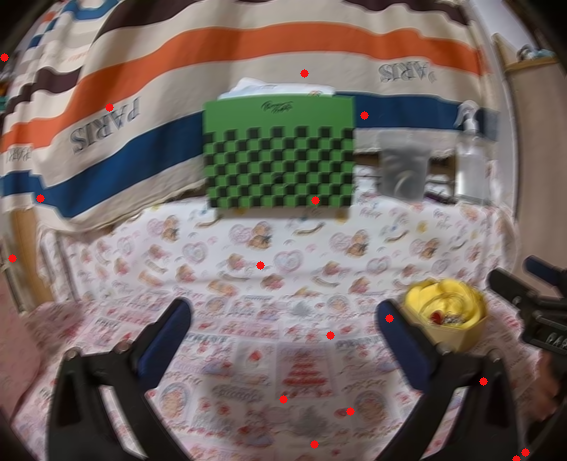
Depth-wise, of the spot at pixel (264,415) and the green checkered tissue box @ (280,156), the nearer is the spot at pixel (264,415).
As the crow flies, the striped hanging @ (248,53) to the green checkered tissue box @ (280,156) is 22.6 centimetres.
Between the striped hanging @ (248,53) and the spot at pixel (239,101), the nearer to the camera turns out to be the spot at pixel (239,101).
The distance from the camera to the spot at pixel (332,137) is 22.1 centimetres.
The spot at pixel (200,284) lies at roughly 31.6 centimetres from the camera.
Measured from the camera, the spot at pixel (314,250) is 29.0 centimetres away.
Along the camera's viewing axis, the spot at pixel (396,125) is 32.3 centimetres out.
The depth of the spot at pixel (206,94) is 25.9 centimetres.
